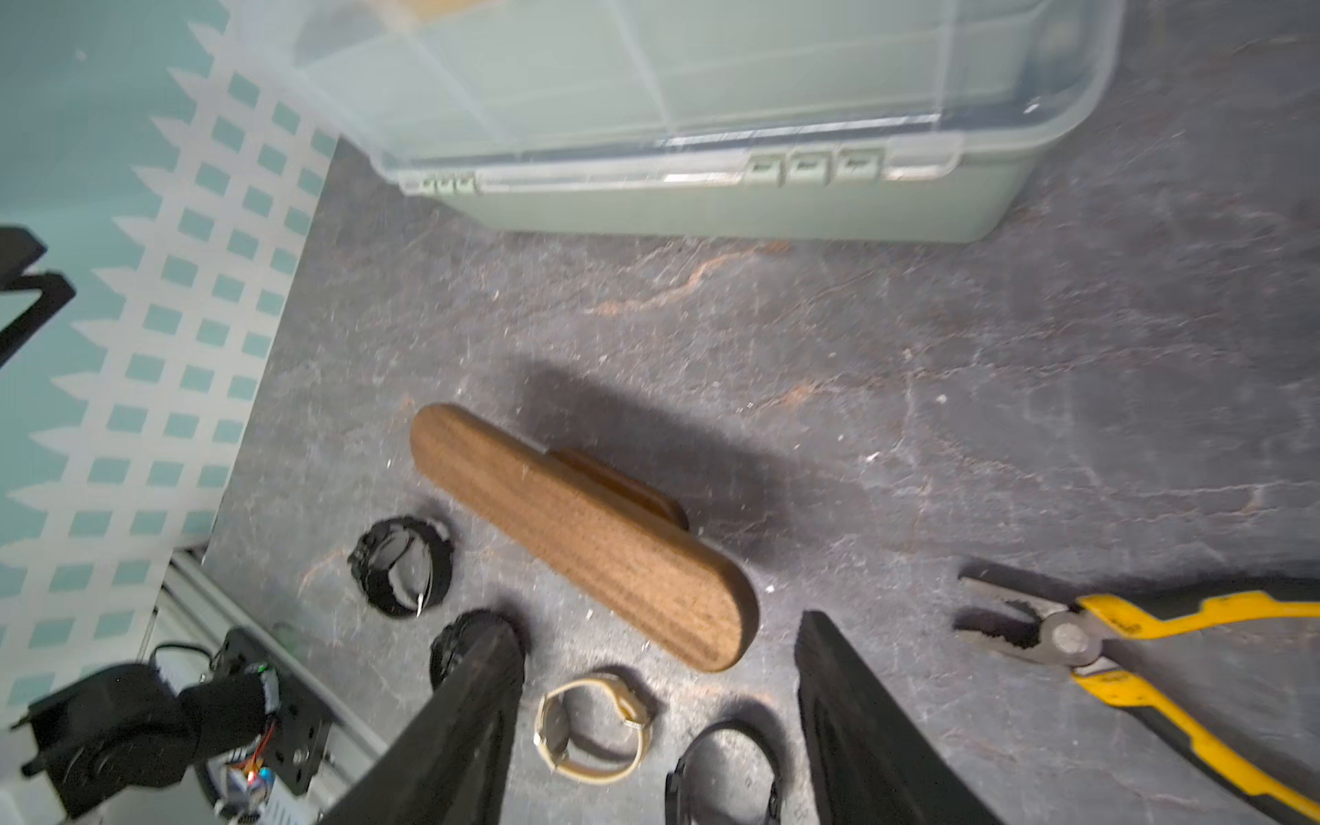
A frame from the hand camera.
<question>If you read the image row by row starting at the bottom edge, which of the cream watch @ (x=552, y=717) or the black-strapped watch @ (x=396, y=534) comes up first?
(a) the cream watch (b) the black-strapped watch</question>
<answer>a</answer>
<question>Compared with the right side of the image, does the left side show more or less of the black-strapped watch @ (x=396, y=534)?
(a) less (b) more</question>
<answer>b</answer>
